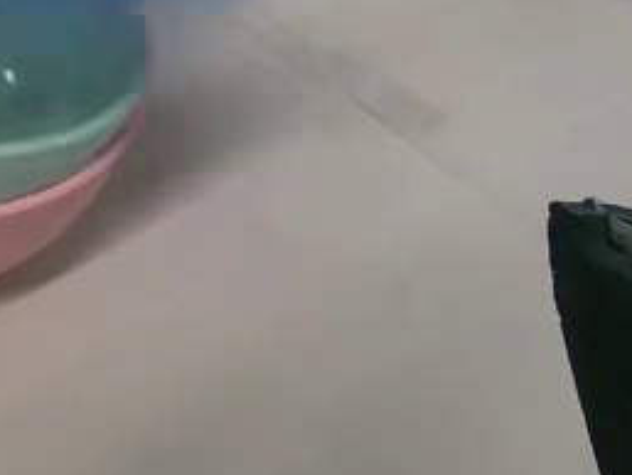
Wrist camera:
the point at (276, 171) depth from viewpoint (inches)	13.7
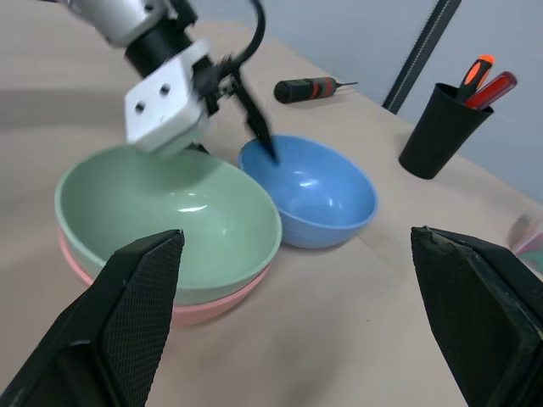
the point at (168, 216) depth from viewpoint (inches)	10.5
